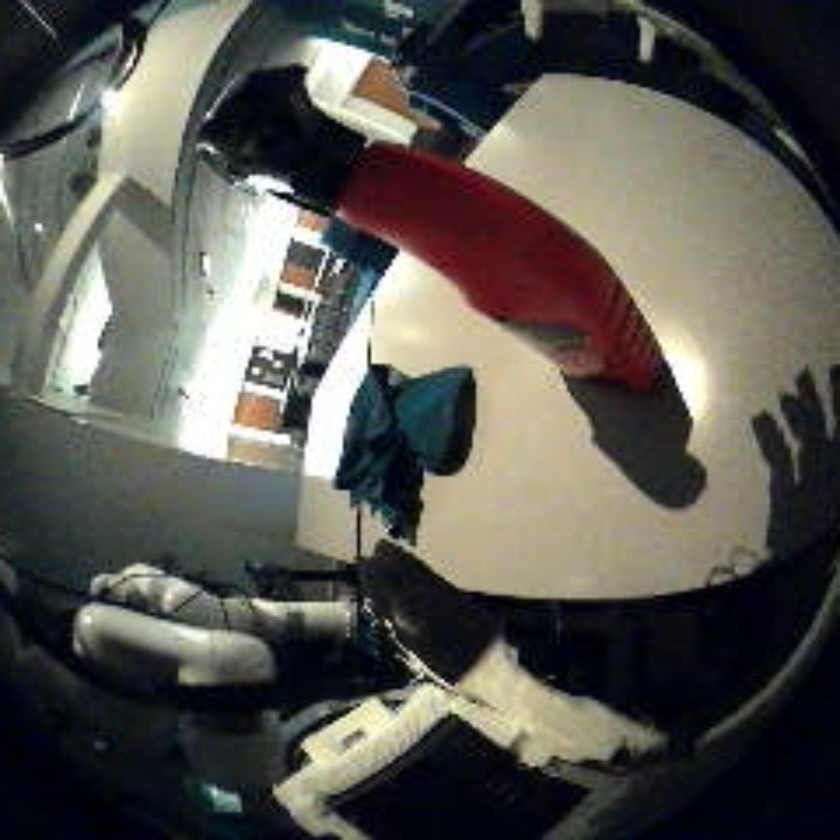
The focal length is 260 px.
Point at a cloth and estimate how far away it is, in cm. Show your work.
Location: (407, 428)
Edges: (388, 524), (422, 378)
Size in pixels = sqrt((422 - 388)**2 + (524 - 378)**2) = 150 px
Actual size ~ 23.0 cm
Distance = focal length * actual size / size in pixels = 260 * 23.0 / 150 = 39.9 cm
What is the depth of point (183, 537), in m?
1.631
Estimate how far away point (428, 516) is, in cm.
35.7
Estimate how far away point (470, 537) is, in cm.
28.0
